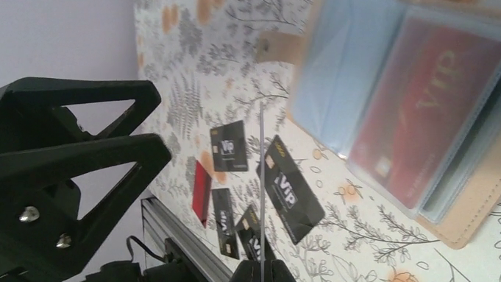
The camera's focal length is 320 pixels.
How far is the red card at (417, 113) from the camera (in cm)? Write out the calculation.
Real span ≈ 9.1 cm
Endpoints: (382, 184), (459, 29)
Span in the image = √((459 − 382)² + (184 − 29)²) = 173 px
Distance = focal length × real span / span in the image = 320 × 9.1 / 173 = 16.8 cm
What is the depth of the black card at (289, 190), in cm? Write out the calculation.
Real span ≈ 8.4 cm
Endpoints: (267, 149), (310, 229)
Span in the image = √((310 − 267)² + (229 − 149)²) = 91 px
Distance = focal length × real span / span in the image = 320 × 8.4 / 91 = 29.5 cm
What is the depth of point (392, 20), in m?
0.176
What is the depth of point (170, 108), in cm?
52.0
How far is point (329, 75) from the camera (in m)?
0.221
